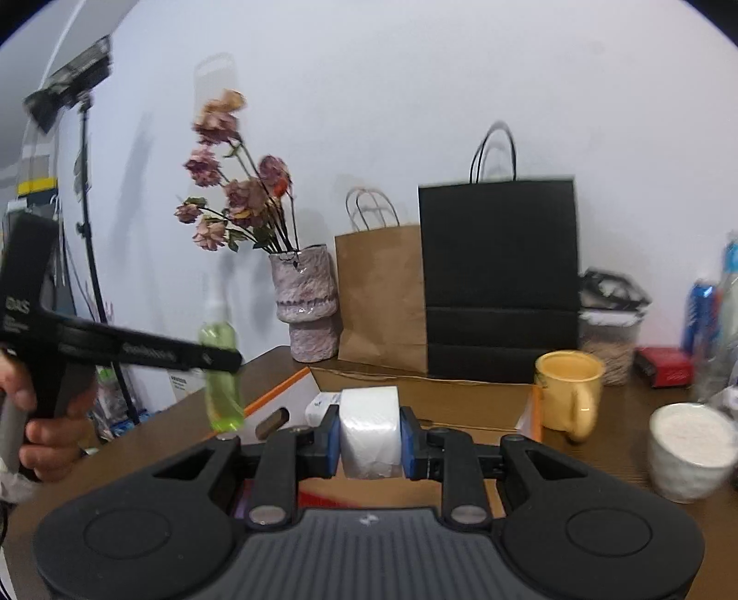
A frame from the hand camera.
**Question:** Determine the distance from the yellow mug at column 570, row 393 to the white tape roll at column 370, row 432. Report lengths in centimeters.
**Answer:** 35.1 centimeters.

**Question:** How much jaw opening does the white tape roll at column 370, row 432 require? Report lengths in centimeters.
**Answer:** 2.0 centimeters.

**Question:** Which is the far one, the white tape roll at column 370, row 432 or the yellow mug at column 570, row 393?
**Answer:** The yellow mug.

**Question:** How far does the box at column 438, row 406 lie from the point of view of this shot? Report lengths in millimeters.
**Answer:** 445 millimeters.

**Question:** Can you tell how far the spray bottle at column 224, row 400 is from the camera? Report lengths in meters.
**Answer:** 0.226 meters.

